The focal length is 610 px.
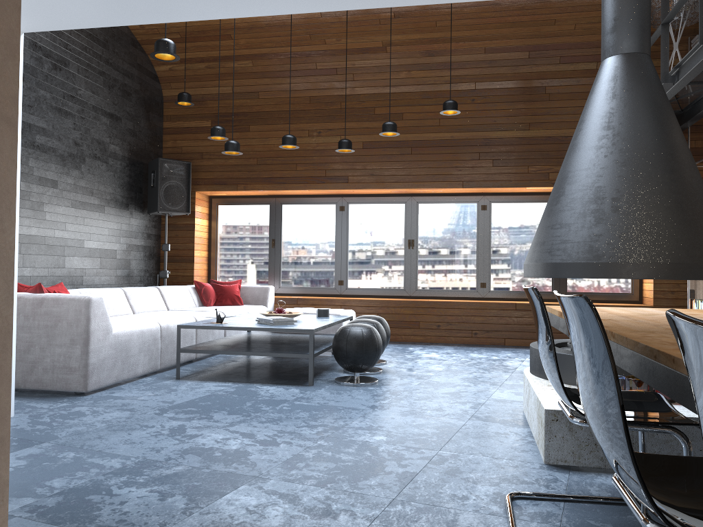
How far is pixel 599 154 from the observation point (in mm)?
3509

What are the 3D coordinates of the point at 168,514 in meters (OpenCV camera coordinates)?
(-0.64, 0.89, 2.13)

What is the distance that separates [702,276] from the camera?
318 centimetres

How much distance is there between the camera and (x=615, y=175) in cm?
341

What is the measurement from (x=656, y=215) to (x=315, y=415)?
223 cm

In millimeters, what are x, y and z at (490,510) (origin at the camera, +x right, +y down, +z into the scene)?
(506, 905, 2214)

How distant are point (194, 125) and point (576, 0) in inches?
198

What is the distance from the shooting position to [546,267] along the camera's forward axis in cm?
353

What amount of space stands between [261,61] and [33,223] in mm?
3531

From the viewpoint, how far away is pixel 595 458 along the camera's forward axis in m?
2.74

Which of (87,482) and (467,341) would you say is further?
(467,341)

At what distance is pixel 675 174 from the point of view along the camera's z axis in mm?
3360

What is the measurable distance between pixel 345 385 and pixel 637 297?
4.74 metres

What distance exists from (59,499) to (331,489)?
1016mm

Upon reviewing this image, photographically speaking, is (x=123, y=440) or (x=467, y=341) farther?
(x=467, y=341)

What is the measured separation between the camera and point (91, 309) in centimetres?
416

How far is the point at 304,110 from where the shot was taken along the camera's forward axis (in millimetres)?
8080

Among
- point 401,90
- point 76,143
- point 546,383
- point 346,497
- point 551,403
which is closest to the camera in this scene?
point 346,497

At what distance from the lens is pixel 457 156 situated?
7676 mm

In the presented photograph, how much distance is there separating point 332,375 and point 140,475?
2.67m

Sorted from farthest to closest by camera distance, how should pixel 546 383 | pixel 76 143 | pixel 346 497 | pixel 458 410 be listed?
pixel 76 143, pixel 458 410, pixel 546 383, pixel 346 497

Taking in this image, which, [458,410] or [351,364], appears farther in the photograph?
[351,364]

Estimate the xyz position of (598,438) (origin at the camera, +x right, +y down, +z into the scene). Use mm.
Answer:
(513, 366, 1262)
